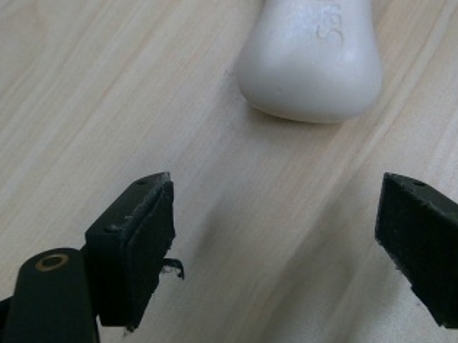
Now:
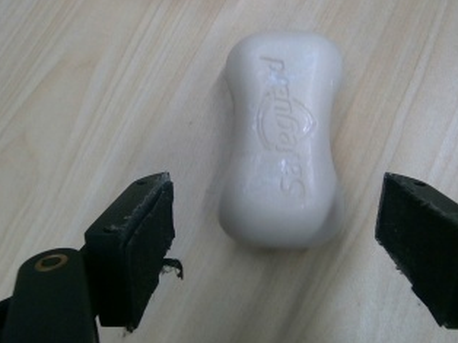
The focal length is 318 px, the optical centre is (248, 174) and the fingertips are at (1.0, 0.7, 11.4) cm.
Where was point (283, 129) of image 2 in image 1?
out of view
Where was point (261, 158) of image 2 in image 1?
[296, 4]
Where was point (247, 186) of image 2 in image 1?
[277, 30]
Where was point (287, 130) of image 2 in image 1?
out of view
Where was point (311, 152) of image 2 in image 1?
[354, 7]
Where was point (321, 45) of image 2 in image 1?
out of view
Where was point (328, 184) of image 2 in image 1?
[369, 41]
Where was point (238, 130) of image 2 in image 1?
out of view
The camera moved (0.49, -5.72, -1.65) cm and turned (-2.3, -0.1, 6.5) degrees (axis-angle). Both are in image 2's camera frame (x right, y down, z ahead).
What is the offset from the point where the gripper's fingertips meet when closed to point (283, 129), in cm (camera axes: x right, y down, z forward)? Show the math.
In image 1: out of view, so can't triangulate
Depth ≈ 12.2 cm
Right of the camera = (x - centre x) * depth / focal length = (283 - 248) * 12.2 / 318 = 1.3 cm
Down from the camera = (y - centre y) * depth / focal length = (129 - 174) * 12.2 / 318 = -1.7 cm
Offset = (right, down, depth) - fingertips = (1.3, -1.7, 12.2) - (1.0, 0.7, 11.4) = (0.3, -2.4, 0.8) cm
Would the fingertips close on that exact spot? no
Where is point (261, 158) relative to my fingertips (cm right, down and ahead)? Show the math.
In image 1: (296, 4)
Lens distortion: small
Without the rotation = (296, 4) rotated by (2.3, 0.1, -6.5) degrees = (277, -17)
Disparity in y = -17 - 158 = -175 px
Pixels from centre = -17 - 174 = -191 px
Depth = (focal length * move down - pixels from centre * move ahead) / disparity = (318 * (-5.72) - (-191) * (-1.65)) / (-175) = (-1818.96 - 315.15) / (-175) = -2134.11 / (-175) = 12.2 cm
Right of the camera = (x - centre x) * depth / focal length = (261 - 248) * 12.2 / 318 = 0.5 cm
Down from the camera = (y - centre y) * depth / focal length = (158 - 174) * 12.2 / 318 = -0.6 cm
Offset = (right, down, depth) - fingertips = (0.5, -0.6, 12.2) - (1.0, 0.7, 11.4) = (-0.5, -1.3, 0.8) cm
Would the fingertips close on that exact spot? maybe
